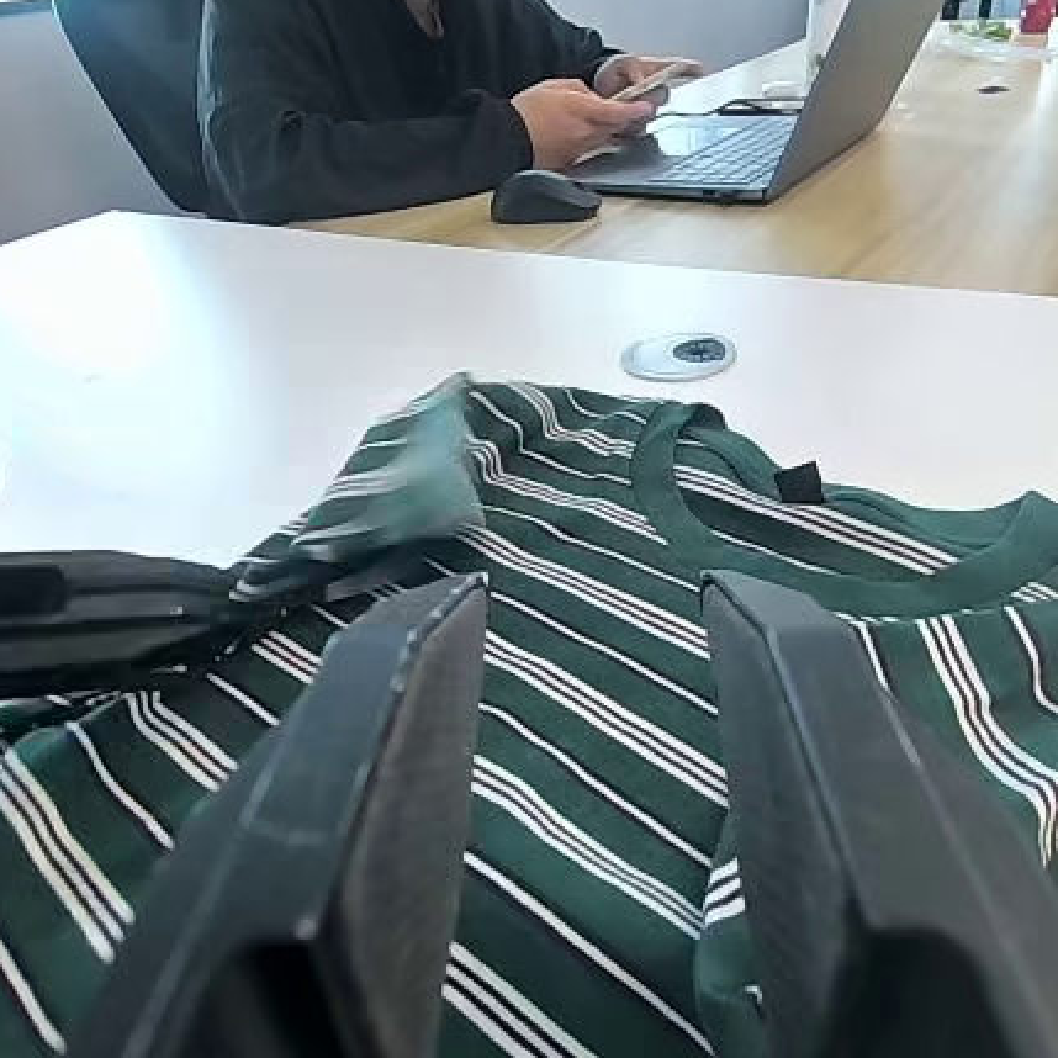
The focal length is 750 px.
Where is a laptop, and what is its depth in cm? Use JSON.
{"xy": [824, 131], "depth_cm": 63.7}
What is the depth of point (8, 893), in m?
0.181
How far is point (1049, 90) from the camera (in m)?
0.856
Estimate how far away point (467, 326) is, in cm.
44.9
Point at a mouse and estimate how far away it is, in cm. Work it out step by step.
Position in the image: (533, 198)
Opposite edges: (494, 197), (598, 197)
Apparent size = 598 - 494 = 104 px
True size: about 8.7 cm
Depth = focal length * true size / apparent size = 750 * 8.7 / 104 = 62.7 cm
